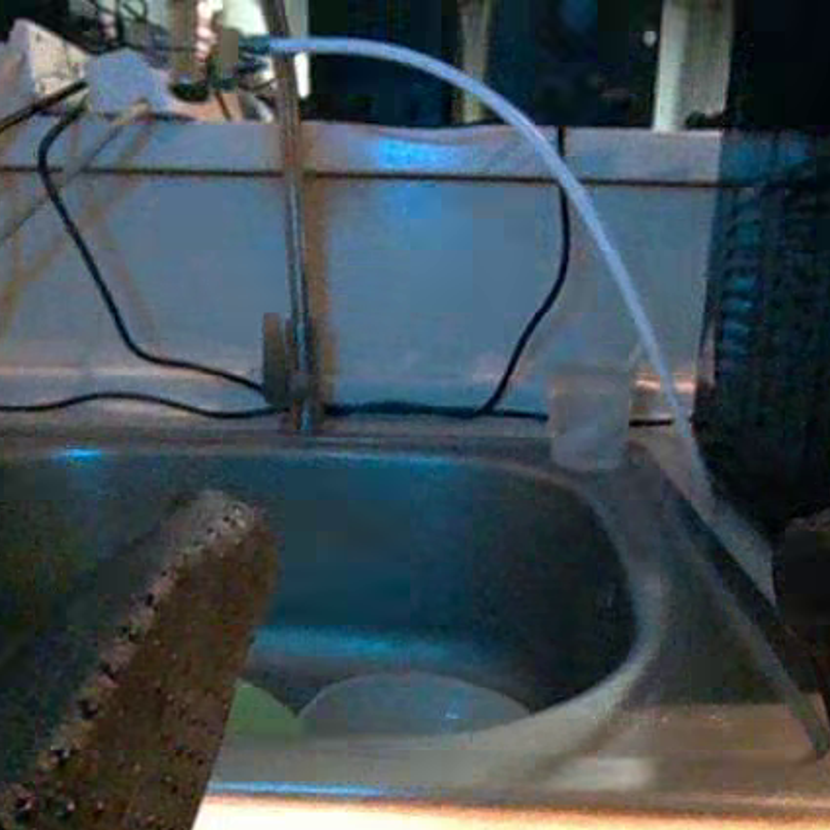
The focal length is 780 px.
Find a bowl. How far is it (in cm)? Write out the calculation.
Location: (407, 702)
Edge pixels: (301, 708), (509, 699)
Apparent size = sqrt((509 - 301)**2 + (708 - 699)**2) = 208 px
Actual size ~ 14.1 cm
Distance = focal length * actual size / apparent size = 780 * 14.1 / 208 = 52.9 cm
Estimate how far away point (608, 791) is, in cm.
23.8
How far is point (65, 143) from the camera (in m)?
0.600
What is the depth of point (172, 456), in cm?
59.1
